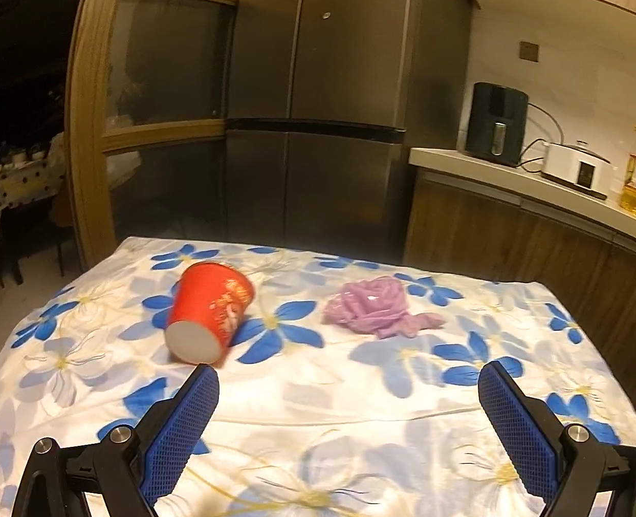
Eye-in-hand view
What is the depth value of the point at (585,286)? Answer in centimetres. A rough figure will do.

64 centimeters

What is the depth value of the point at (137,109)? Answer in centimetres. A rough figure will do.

92 centimeters

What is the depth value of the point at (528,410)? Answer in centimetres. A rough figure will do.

7 centimeters

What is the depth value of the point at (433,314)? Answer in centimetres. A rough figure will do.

33 centimeters

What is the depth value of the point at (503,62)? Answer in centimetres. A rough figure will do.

100 centimeters

